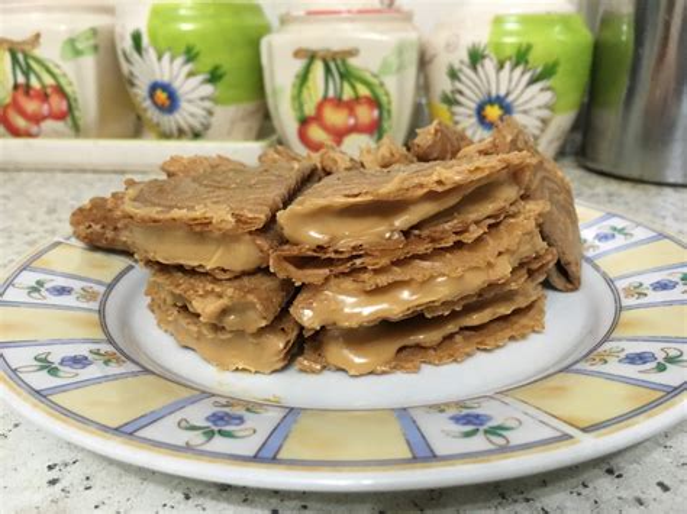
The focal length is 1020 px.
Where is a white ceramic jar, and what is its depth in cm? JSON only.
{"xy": [341, 77], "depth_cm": 54.7}
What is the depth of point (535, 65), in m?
0.529
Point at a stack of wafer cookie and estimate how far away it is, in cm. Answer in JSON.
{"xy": [350, 252], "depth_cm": 32.3}
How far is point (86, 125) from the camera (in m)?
0.597
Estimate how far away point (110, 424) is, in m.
0.271
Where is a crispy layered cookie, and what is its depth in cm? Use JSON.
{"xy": [421, 277], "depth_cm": 32.4}
